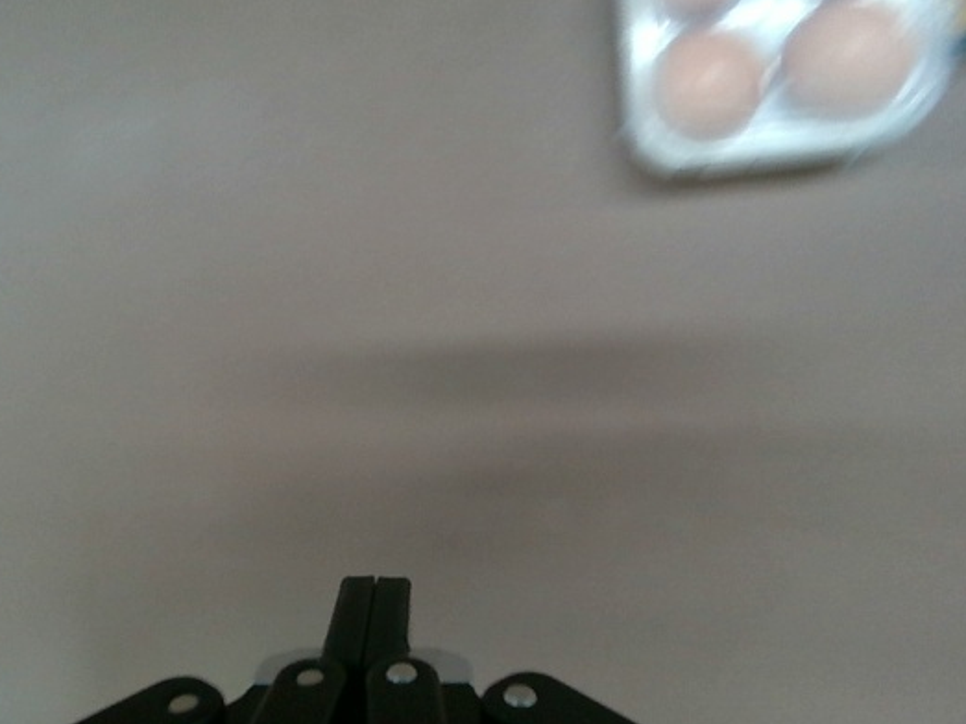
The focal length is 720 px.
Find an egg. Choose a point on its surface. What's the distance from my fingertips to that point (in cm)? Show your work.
Where the fingertips would meet: at (376, 618), depth ≈ 16.4 cm
Egg: at (852, 54), depth ≈ 23.0 cm
Ahead = object depth - fingertip depth = 23.0 - 16.4 = 6.6 cm
Right of the fingertips ≈ 15.0 cm
Down from the fingertips ≈ -15.7 cm
Distance = √(ahead² + right² + down²) = √(6.6² + 15.0² + (-15.7)²) = 22.7 cm
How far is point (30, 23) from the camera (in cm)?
40.1
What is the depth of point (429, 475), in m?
0.378
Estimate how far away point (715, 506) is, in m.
0.330
